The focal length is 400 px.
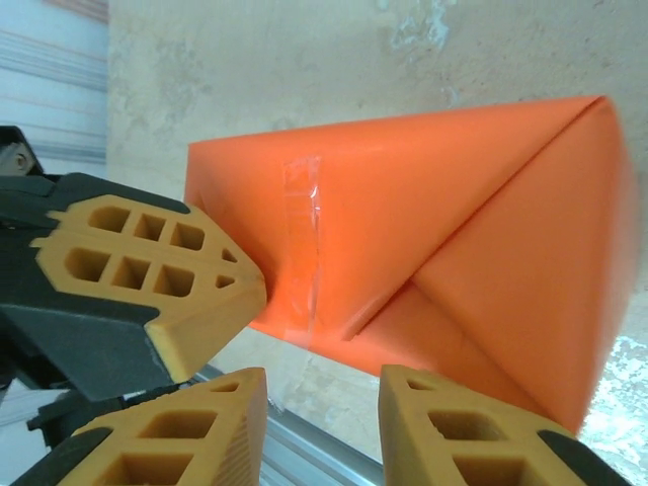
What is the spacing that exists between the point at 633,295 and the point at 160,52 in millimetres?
529

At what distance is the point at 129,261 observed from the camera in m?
0.115

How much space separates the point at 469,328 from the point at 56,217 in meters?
0.116

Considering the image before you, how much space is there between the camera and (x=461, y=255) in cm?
8.9

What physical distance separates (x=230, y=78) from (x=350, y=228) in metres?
0.344

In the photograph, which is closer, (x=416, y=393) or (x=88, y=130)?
(x=416, y=393)

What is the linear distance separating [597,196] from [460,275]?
32mm

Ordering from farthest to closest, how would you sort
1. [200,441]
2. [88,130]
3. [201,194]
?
[88,130] > [201,194] > [200,441]

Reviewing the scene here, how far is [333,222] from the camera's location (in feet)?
0.372

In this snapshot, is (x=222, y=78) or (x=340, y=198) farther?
(x=222, y=78)

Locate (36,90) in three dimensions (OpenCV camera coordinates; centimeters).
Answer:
(-41.5, -21.9, 57.6)

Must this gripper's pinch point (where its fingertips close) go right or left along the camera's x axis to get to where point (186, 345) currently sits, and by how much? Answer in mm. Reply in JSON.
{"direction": "left", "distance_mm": 40}

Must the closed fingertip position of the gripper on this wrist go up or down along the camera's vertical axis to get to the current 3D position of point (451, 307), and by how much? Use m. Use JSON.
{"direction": "up", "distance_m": 0.019}

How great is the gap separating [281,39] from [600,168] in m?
0.323

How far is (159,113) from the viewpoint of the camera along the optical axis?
0.495m

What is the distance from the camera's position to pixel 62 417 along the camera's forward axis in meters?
0.351

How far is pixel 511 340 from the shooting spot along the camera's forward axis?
0.085 meters

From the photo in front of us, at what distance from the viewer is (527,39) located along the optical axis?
219 mm

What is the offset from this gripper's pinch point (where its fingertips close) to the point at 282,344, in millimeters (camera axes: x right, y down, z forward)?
(-36, 60, 266)

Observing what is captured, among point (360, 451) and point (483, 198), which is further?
point (360, 451)

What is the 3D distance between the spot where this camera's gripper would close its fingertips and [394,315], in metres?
0.025

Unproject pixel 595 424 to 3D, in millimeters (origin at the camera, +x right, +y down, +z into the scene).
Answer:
(141, 95, 204)

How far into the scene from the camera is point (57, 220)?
0.114 metres

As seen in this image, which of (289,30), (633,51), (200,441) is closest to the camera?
(200,441)

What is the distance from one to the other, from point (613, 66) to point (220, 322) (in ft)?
0.717

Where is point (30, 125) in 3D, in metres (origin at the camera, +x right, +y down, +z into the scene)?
(-0.424, -0.169, 0.577)

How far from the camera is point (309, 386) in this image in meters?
0.340
